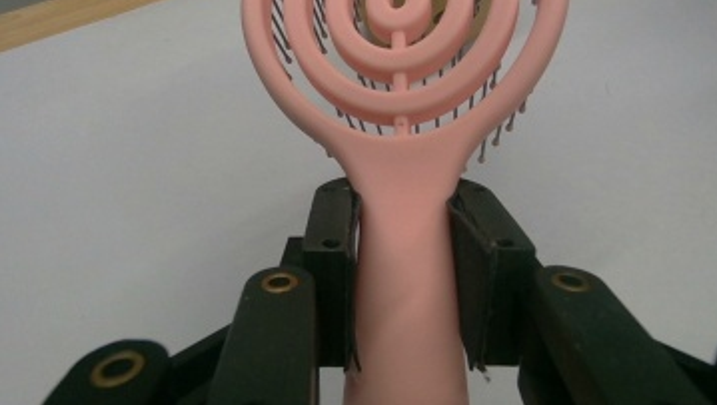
Q: Please tell me the depth of the spot at x=118, y=208 as seen from the camera.
A: 225 mm.
Q: When you look at this photo, can you tell me which of the two, the spot at x=500, y=336 or the spot at x=128, y=84, is positioned farther away from the camera that took it?
A: The spot at x=128, y=84.
Q: Work out which of the spot at x=656, y=170 and the spot at x=438, y=256 is closer to the camera.
A: The spot at x=438, y=256.
Q: is the camera less than 100 mm away from the spot at x=454, y=306
A: Yep.
Q: Compute the norm of the vector from the spot at x=128, y=84 to the spot at x=244, y=380.
A: 280 mm.
